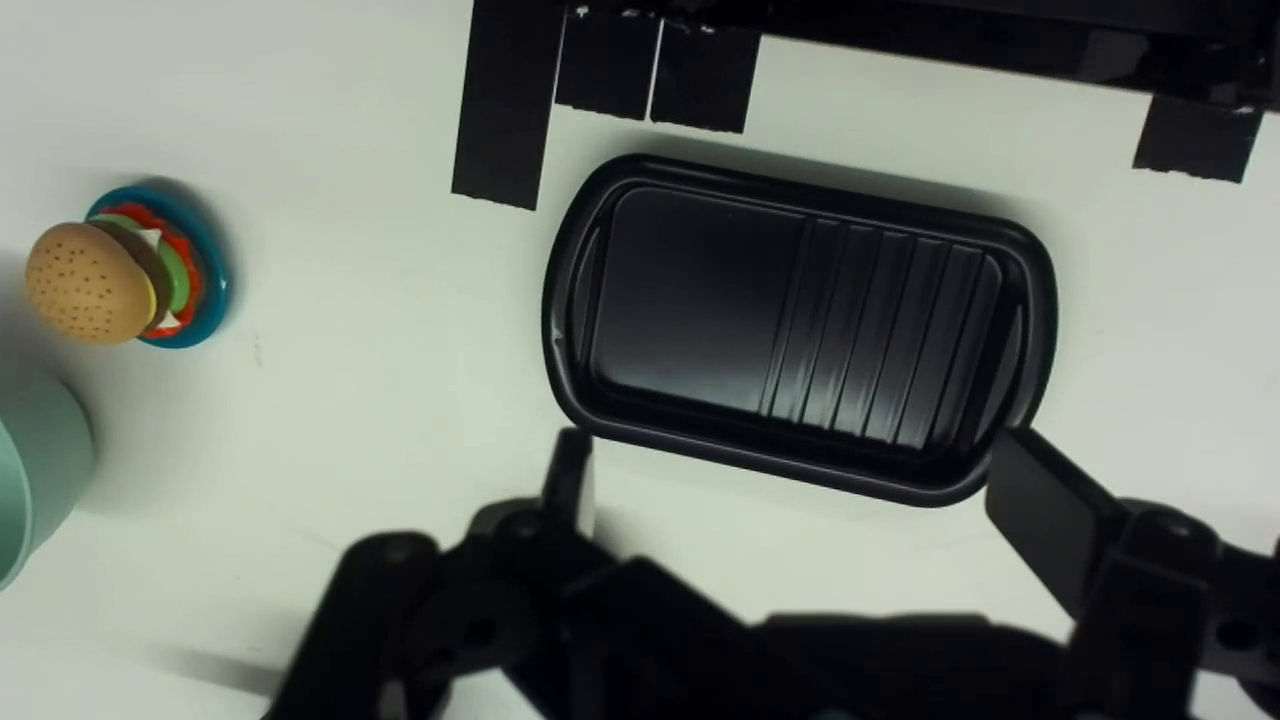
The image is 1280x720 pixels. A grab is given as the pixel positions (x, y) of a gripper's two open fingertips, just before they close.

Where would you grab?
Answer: [[793, 258], [818, 150]]

